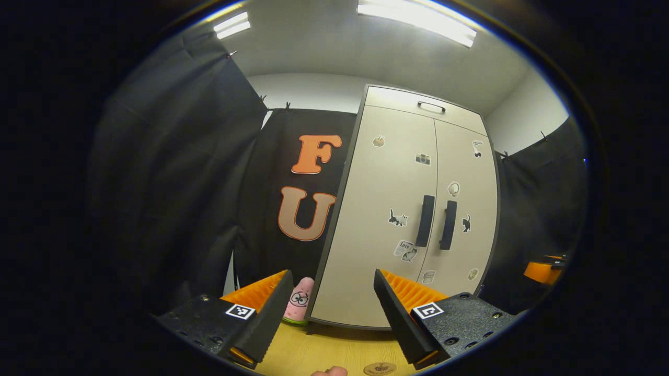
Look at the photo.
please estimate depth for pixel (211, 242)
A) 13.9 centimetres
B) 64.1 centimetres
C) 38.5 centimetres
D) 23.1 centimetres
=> B
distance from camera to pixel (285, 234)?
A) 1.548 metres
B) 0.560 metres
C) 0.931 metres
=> C
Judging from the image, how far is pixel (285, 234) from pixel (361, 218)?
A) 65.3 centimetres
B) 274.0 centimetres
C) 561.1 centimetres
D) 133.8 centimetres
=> A
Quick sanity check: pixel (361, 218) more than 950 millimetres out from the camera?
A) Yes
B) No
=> B
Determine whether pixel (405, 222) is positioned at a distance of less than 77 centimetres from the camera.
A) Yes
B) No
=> A
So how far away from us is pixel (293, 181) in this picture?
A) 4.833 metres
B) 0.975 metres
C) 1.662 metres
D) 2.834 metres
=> B
